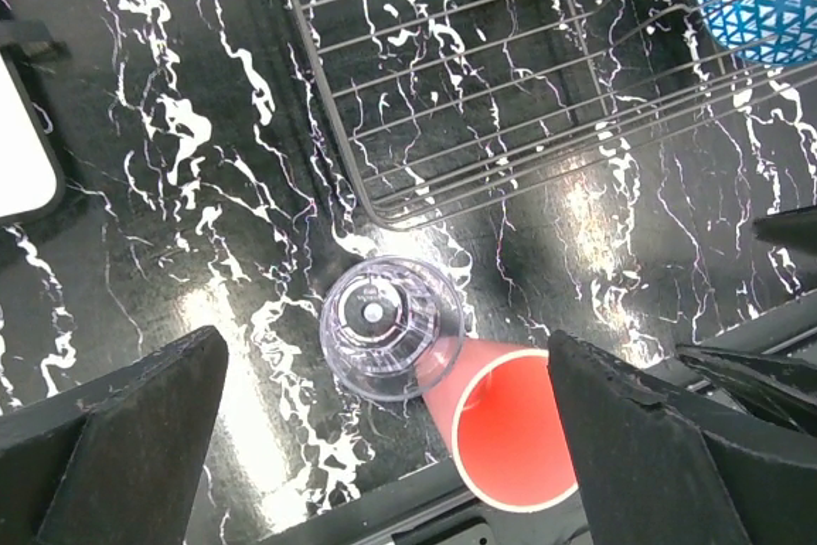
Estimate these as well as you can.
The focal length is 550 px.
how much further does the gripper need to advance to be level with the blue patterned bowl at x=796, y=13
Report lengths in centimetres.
32.2 centimetres ahead.
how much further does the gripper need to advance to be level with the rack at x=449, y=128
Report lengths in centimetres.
26.0 centimetres ahead.
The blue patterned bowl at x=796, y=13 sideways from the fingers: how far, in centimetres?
My estimate is 29.3 centimetres right.
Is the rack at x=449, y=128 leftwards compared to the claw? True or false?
false
